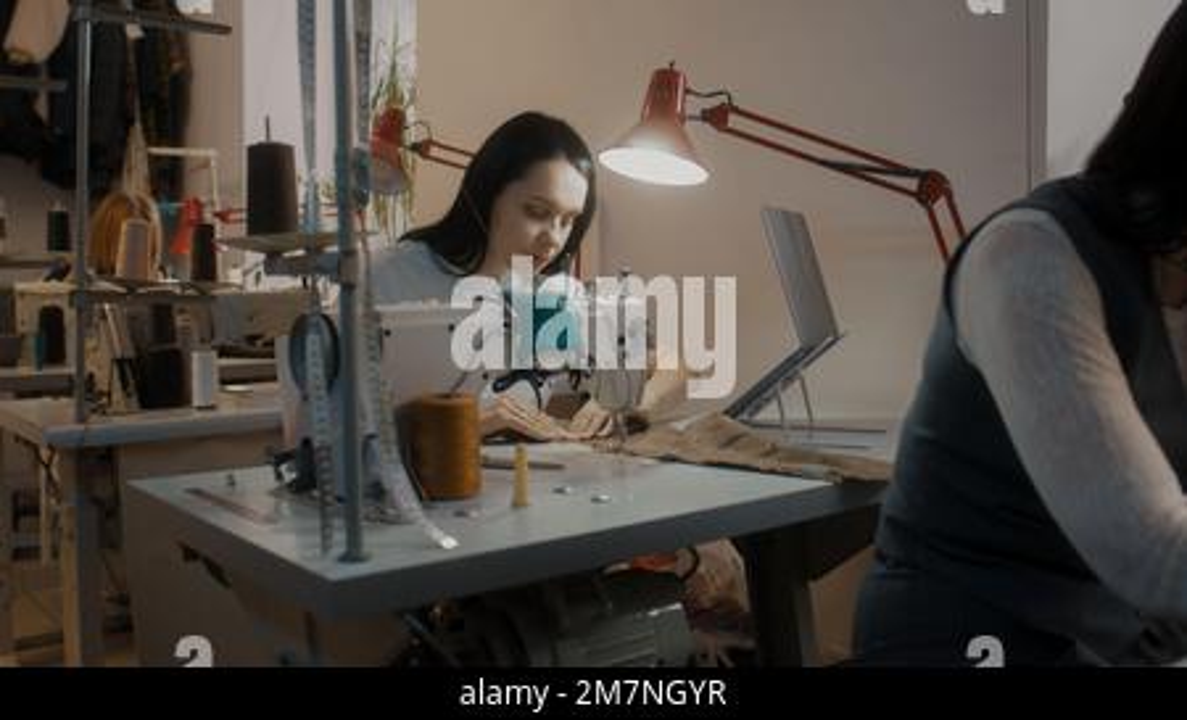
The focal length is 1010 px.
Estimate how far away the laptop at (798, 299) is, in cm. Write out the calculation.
Opposite edges: (790, 209), (750, 420)
Actual size ≈ 34.1 cm
Size in the image = √((790 - 750)² + (420 - 209)²) = 215 px
Depth = focal length · actual size / size in the image = 1010 · 34.1 / 215 = 160.2 cm
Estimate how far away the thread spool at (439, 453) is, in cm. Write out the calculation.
Opposite edges: (442, 392), (442, 501)
Actual size ≈ 11.8 cm
Size in the image = 501 - 392 = 109 px
Depth = focal length · actual size / size in the image = 1010 · 11.8 / 109 = 109.3 cm
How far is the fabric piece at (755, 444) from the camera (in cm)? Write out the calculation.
Opposite edges: (629, 436), (891, 467)
Actual size ≈ 34.7 cm
Size in the image = √((891 - 629)² + (467 - 436)²) = 264 px
Depth = focal length · actual size / size in the image = 1010 · 34.7 / 264 = 132.8 cm
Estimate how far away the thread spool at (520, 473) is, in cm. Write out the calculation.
Opposite edges: (523, 445), (520, 509)
Actual size ≈ 6.8 cm
Size in the image = √((523 - 520)² + (509 - 445)²) = 64 px
Depth = focal length · actual size / size in the image = 1010 · 6.8 / 64 = 107.3 cm
